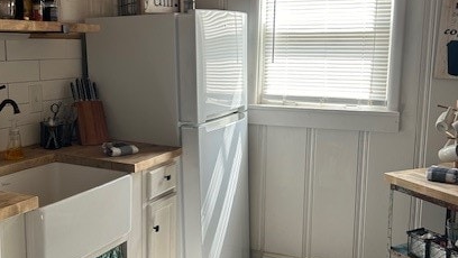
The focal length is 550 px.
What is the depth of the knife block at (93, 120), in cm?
286.9
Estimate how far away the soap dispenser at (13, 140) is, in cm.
256.4
